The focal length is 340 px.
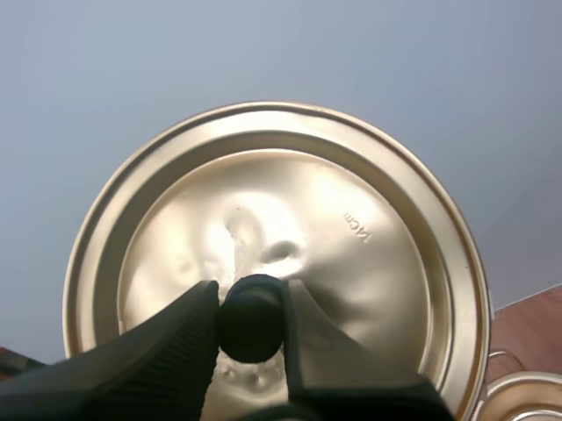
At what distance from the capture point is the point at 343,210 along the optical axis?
0.497 feet

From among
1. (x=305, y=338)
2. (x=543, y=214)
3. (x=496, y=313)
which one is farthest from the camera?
(x=496, y=313)

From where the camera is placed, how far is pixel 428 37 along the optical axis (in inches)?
11.78

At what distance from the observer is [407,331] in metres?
0.144

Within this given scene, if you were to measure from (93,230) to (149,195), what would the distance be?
29 millimetres

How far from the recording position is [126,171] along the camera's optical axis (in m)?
0.150

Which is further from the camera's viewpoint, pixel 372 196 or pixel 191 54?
pixel 191 54

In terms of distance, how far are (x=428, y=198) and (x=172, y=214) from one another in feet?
0.368

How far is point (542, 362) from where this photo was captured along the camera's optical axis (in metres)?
0.473

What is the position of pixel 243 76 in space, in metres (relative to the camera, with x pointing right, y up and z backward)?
(-0.038, 0.116, -0.297)

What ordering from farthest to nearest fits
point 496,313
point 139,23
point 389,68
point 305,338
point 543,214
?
1. point 496,313
2. point 543,214
3. point 389,68
4. point 139,23
5. point 305,338

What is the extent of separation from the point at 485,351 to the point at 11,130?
37.9 centimetres

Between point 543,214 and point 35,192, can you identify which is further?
point 543,214

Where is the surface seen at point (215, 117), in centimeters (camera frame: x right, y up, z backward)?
(-3.1, 4.1, -15.0)

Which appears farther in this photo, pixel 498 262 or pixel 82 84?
pixel 498 262

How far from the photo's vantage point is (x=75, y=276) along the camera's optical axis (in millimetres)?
149

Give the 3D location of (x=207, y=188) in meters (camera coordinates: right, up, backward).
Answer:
(-0.036, 0.010, -0.156)

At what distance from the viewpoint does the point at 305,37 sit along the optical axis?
286mm

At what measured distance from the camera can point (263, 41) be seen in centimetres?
28.3

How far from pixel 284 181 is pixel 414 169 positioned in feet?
0.182

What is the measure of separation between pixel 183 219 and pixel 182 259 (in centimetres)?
1.8

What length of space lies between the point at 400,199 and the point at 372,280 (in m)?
0.037

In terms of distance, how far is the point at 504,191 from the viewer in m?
0.411
